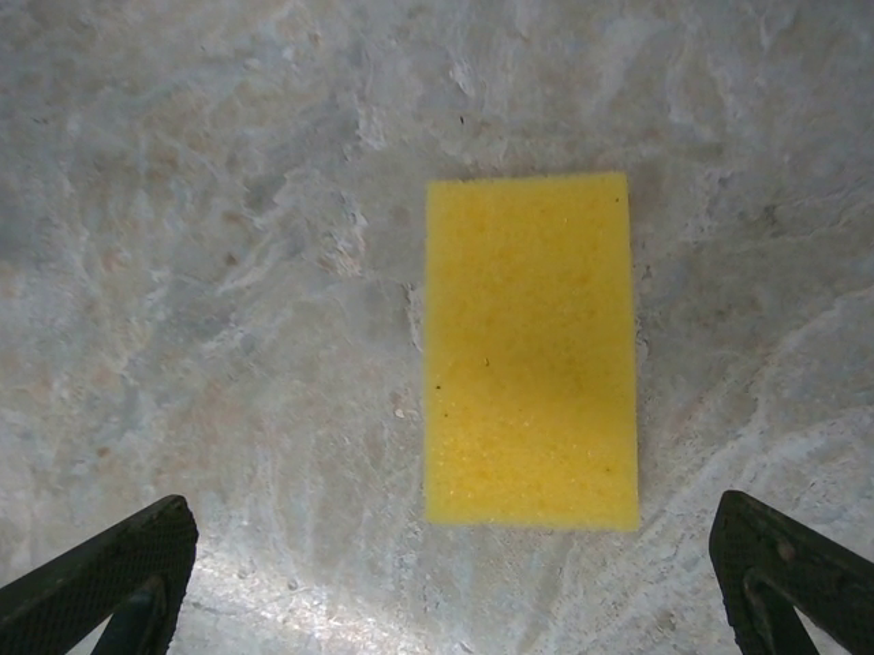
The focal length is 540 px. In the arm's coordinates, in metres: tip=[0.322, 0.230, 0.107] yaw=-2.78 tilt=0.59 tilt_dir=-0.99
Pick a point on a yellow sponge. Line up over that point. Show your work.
Yellow sponge: pixel (533, 435)
Spot straight below the gripper: (488, 465)
Offset right in the image ≈ 0.014 m
Offset up in the image ≈ 0.010 m
Image right, in the arm's axes = (cos(yaw), sin(yaw)) = (cos(-2.78), sin(-2.78)) = (-0.935, -0.354)
Image up, in the arm's axes = (-sin(yaw), cos(yaw)) = (0.354, -0.935)
Move = offset right × image right + offset up × image up = 0.014 × (-0.935, -0.354) + 0.010 × (0.354, -0.935) = (-0.010, -0.014) m
Goal = tip + move = (0.322, 0.230) + (-0.010, -0.014) = (0.312, 0.216) m
Length of the move = √((-0.010)² + (-0.014)²) = 0.017 m
Lined up to begin with (within 0.02 m)? 0.017 < 0.02, so yes
